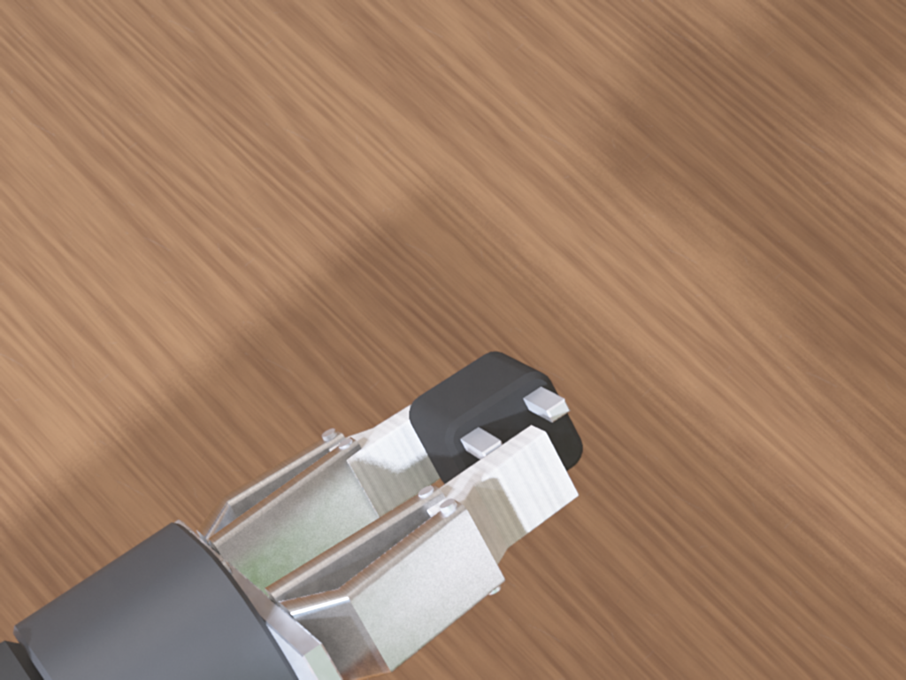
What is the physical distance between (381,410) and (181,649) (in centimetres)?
110.5

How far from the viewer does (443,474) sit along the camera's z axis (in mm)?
620

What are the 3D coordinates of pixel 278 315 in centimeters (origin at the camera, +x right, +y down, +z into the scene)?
(-14.3, -2.0, 168.5)

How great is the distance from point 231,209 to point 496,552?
1.20 m

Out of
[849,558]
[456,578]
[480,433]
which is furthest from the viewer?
[849,558]

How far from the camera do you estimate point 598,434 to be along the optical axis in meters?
1.63

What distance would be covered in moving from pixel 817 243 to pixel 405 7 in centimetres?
41.8

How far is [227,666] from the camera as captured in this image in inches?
21.38

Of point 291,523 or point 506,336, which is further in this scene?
point 506,336

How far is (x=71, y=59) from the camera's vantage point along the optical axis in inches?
70.81

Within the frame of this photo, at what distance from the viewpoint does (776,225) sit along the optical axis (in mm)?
1715

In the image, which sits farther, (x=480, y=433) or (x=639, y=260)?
(x=639, y=260)

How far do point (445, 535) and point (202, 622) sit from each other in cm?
6.8

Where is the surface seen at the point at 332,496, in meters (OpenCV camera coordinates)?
(-0.036, 0.047, 0.618)

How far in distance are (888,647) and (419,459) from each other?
1005mm

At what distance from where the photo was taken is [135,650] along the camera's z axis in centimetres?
54.1

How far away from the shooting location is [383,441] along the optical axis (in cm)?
62.1

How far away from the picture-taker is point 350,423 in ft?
5.38

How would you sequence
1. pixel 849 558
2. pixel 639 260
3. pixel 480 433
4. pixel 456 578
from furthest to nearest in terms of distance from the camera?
1. pixel 639 260
2. pixel 849 558
3. pixel 480 433
4. pixel 456 578

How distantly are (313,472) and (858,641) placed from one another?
1.02 meters

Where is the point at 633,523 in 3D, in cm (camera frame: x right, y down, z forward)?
(13.9, 14.2, 160.0)

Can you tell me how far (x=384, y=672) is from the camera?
0.54m
